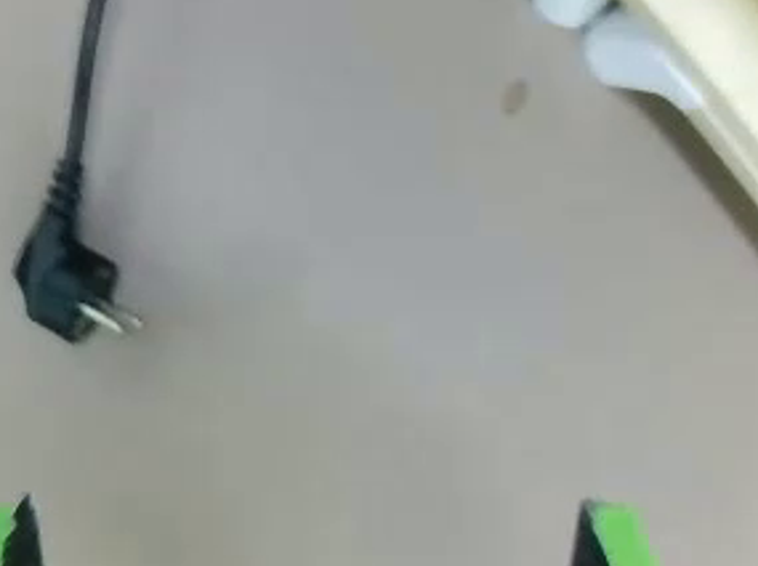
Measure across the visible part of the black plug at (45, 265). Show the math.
Real size ≈ 3.2 cm
Edge pixels: (16, 277), (90, 248)
Apparent size = sqrt((90 - 16)^2 + (277 - 248)^2) = 79 px
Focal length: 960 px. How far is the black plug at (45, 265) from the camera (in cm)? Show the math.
Distance = focal length * real size / apparent size = 960 * 3.2 / 79 = 38.9 cm
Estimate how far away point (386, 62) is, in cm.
40.2
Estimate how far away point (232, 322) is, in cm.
39.6
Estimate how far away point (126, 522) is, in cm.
39.1
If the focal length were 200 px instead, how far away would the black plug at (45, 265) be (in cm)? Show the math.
Distance = focal length * real size / apparent size = 200 * 3.2 / 79 = 8.1 cm
